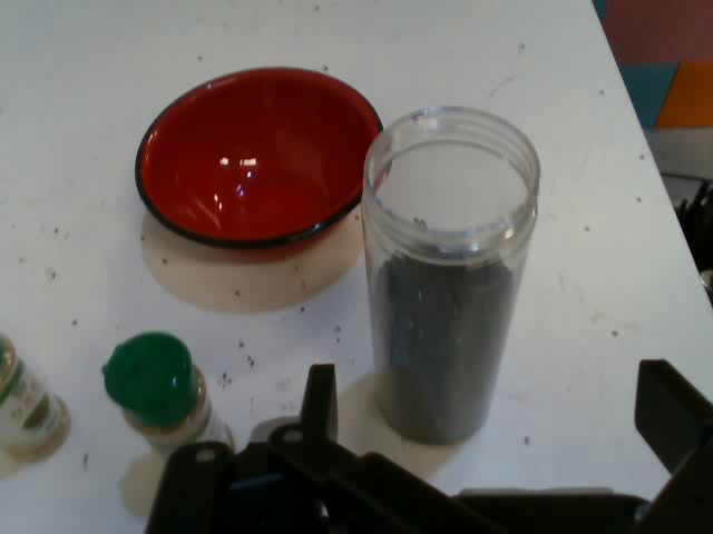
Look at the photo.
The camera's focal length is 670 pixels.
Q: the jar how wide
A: 58 millimetres, roughly.
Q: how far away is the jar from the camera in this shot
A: That's 235 millimetres.
